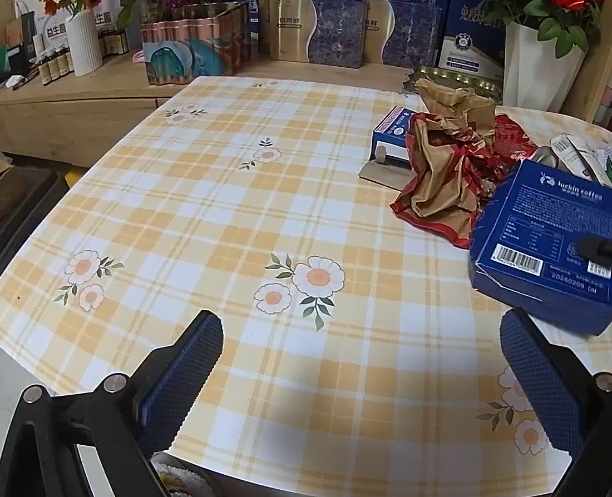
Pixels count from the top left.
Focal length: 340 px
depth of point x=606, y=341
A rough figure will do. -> 20 cm
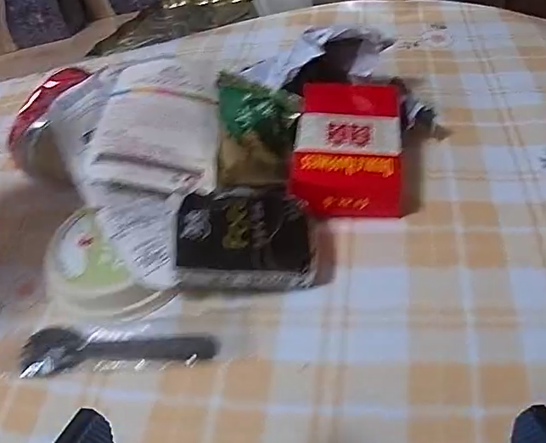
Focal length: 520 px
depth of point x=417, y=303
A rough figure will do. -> 23 cm
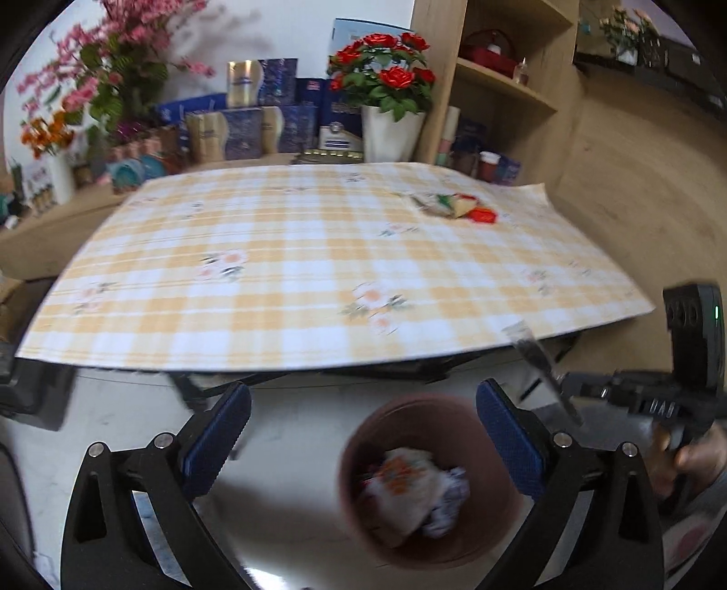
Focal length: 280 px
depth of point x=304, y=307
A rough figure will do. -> 27 cm
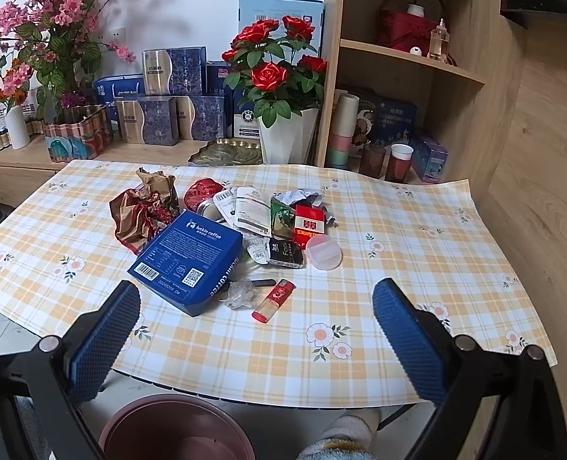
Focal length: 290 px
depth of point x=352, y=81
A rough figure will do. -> 90 cm
